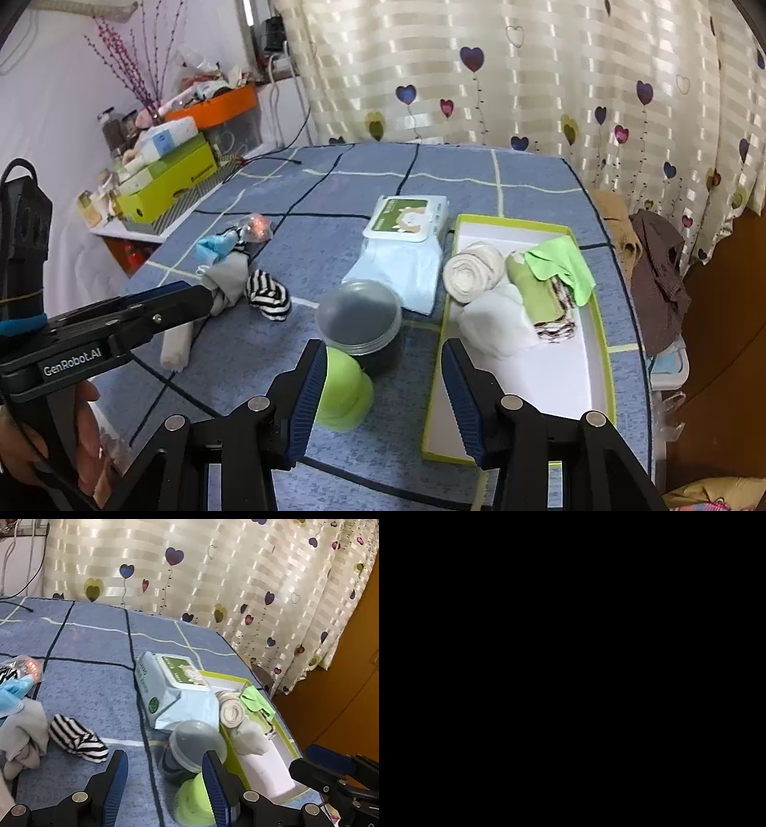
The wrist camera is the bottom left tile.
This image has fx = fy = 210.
How far would I have to move to get from the surface at <162, 627> to the striped sock located at <77, 738> in a straight line?
A. 457 millimeters
B. 211 millimeters
C. 310 millimeters
A
What's the z-distance of the desk located at <96, 684> from the camera?
A. 558 millimeters
B. 316 millimeters
B
For this image, determine the depth of the surface at <162, 627>.
A. 985 millimeters
B. 606 millimeters
C. 373 millimeters
D. 1600 millimeters
B
How far is the surface at <247, 823> from me, looking through this camera?
A. 63 millimeters
B. 29 millimeters
A
camera to the striped sock located at <77, 738> distance pls
A. 432 millimeters
B. 200 millimeters
C. 933 millimeters
D. 92 millimeters
B
I'd like the distance from the camera to the surface at <258, 719>.
A. 245 millimeters
B. 369 millimeters
C. 555 millimeters
B
Find the distance between the surface at <28, 809> and the camera.
A. 50 millimeters
B. 75 millimeters
C. 112 millimeters
D. 166 millimeters
A
